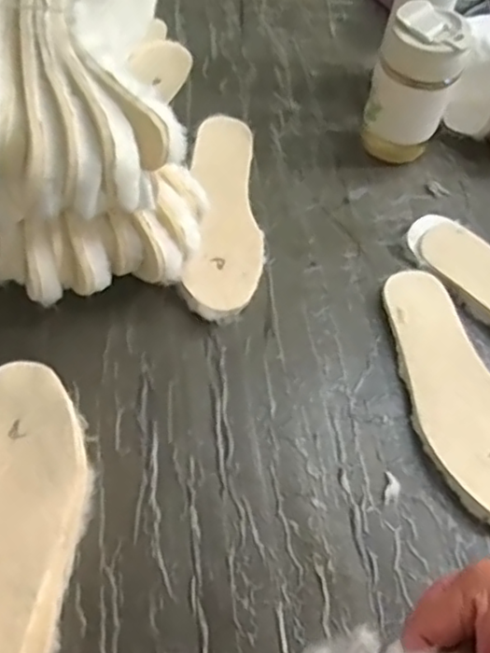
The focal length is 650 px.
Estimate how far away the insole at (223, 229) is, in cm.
68.4
